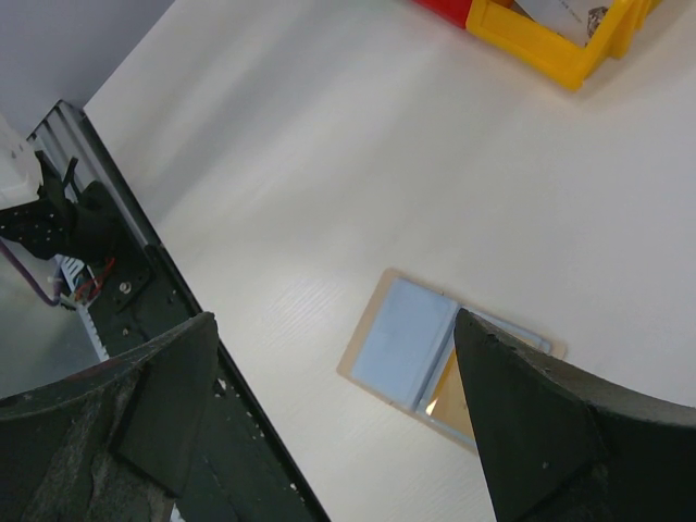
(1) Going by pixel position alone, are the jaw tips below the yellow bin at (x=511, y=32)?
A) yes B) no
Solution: A)
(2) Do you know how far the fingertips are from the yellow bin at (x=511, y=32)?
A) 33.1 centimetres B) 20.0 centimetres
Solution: A)
